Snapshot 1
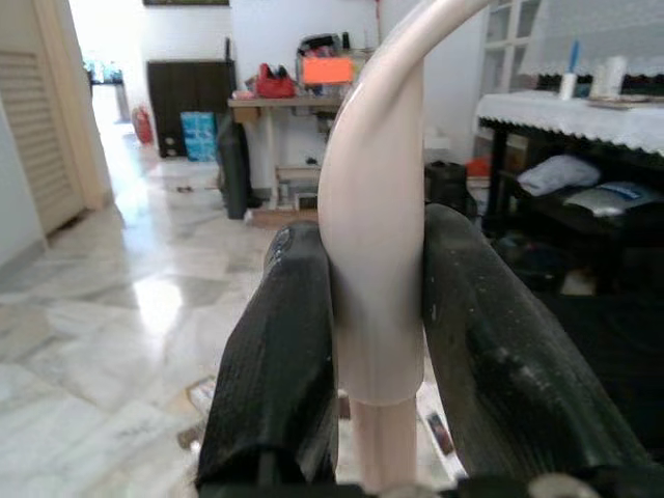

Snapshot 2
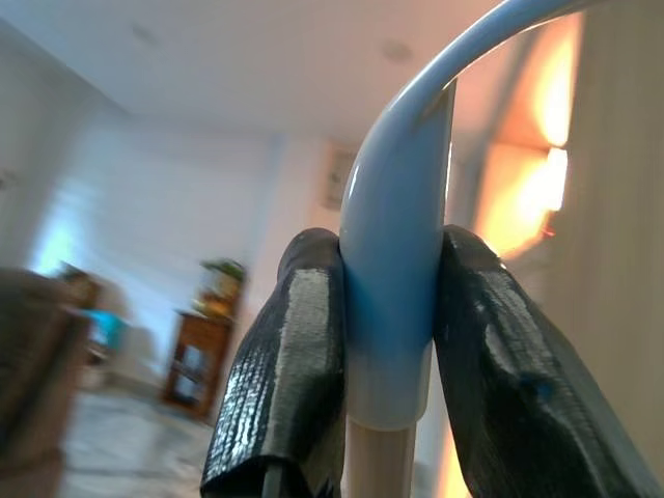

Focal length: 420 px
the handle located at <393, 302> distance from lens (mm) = 85
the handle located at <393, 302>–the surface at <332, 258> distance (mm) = 16
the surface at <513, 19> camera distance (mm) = 66
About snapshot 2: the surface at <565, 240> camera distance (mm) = 870
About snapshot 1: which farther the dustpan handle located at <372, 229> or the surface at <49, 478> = surface at <49, 478>
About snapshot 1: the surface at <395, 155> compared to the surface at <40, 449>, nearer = surface at <395, 155>
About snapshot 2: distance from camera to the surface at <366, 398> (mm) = 95
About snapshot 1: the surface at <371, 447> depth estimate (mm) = 110
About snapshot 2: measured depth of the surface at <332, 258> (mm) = 80
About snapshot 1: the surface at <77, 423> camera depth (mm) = 1069
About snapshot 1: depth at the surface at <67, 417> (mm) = 1090
